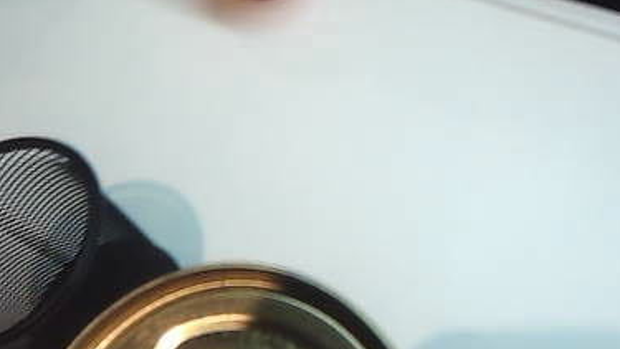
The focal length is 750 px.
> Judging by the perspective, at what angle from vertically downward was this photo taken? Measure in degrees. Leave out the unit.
33
